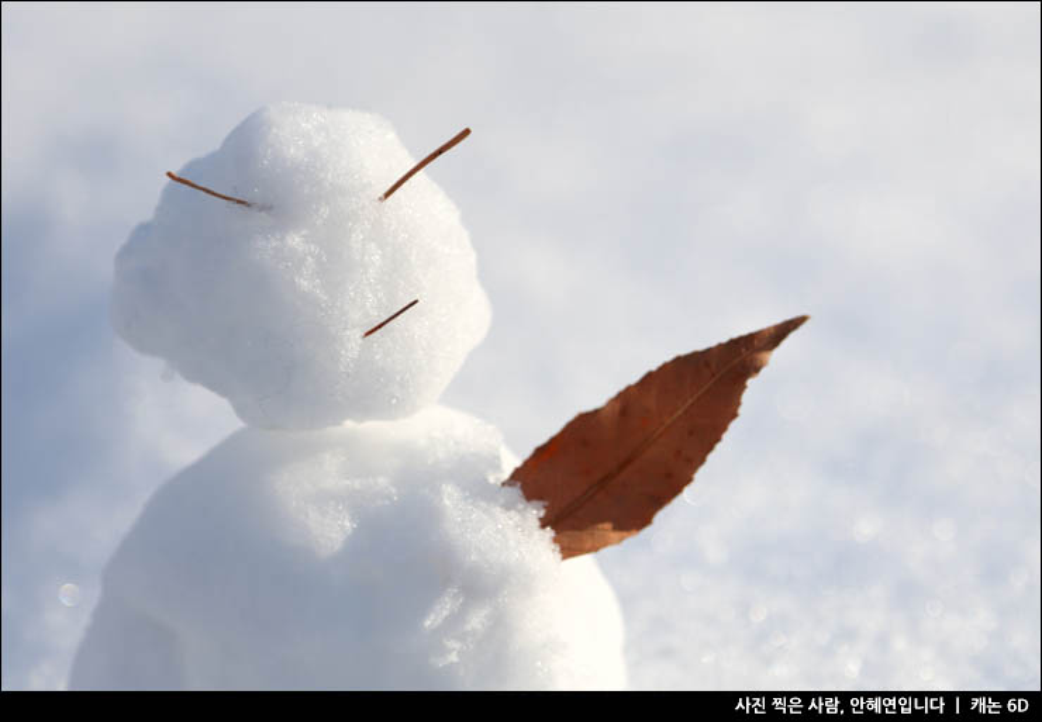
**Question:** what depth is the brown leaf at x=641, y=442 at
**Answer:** 330mm.

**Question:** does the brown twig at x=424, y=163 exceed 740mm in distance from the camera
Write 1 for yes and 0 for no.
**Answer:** 0

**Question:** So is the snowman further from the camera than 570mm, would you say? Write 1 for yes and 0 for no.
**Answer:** 0

